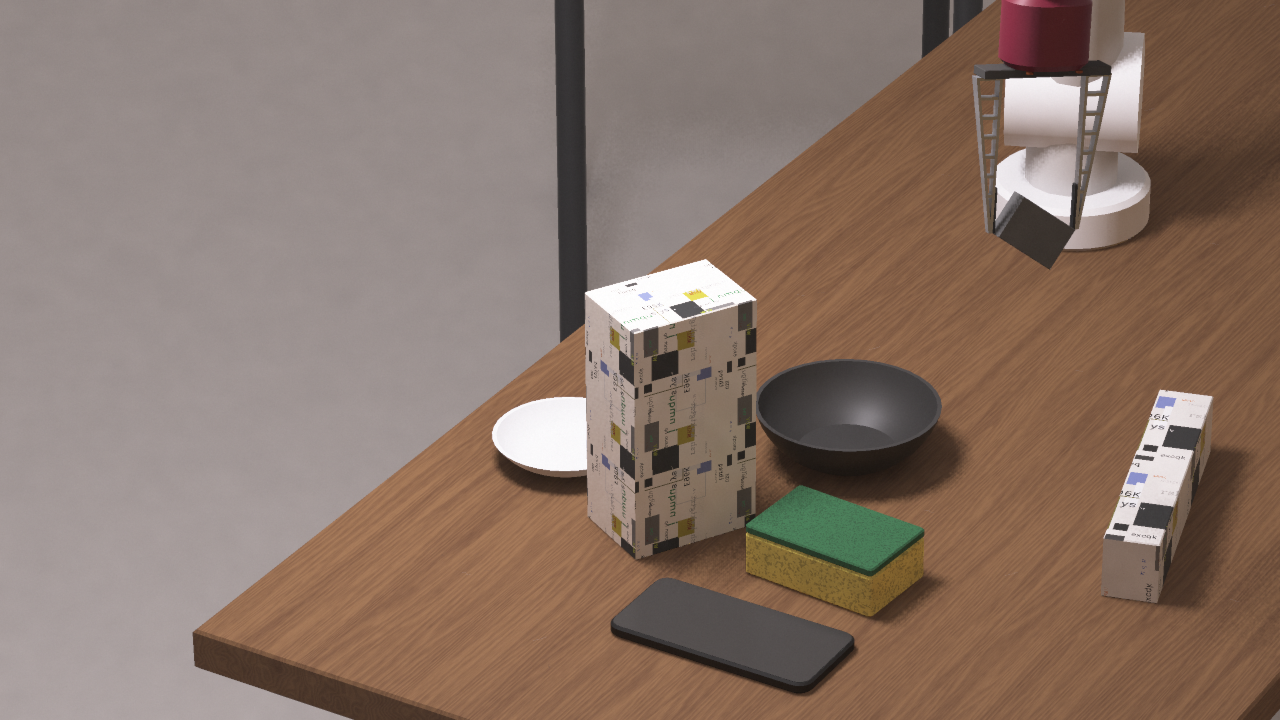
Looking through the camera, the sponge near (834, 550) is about 3.14 m away.
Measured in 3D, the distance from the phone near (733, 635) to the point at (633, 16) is 2.47 m.
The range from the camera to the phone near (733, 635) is 3.11 m.
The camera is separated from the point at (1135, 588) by 3.15 m.
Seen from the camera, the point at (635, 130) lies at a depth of 5.25 m.
